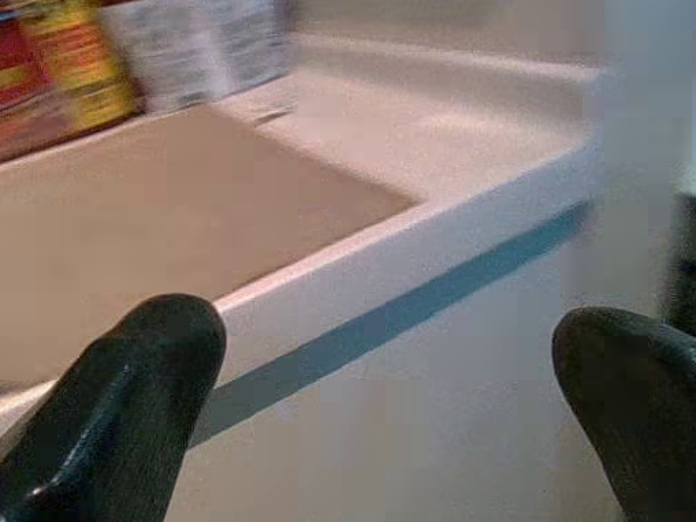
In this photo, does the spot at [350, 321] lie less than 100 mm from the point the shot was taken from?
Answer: No.
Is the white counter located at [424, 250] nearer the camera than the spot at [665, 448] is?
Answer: No.
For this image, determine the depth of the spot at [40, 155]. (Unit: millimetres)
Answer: 427 mm.
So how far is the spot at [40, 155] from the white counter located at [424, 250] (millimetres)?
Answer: 337 mm.
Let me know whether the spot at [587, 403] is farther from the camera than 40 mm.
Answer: Yes.
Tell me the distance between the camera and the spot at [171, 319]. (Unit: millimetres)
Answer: 86 mm.
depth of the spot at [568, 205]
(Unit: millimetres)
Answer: 276 mm.
